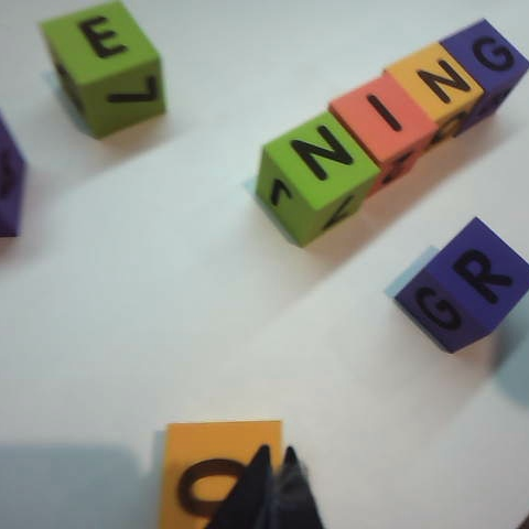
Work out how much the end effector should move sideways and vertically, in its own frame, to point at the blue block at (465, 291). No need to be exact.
In the gripper's frame, pointing the fingers straight at the blue block at (465, 291) calls for a shift of 8 cm to the right and 7 cm down.
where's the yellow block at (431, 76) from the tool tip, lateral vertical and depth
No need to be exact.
The yellow block at (431, 76) is 8 cm to the right, 3 cm up and 29 cm forward.
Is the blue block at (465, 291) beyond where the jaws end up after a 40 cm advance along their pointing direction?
no
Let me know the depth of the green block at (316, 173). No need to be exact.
About 28 cm from the camera.
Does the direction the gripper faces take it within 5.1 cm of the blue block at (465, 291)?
no
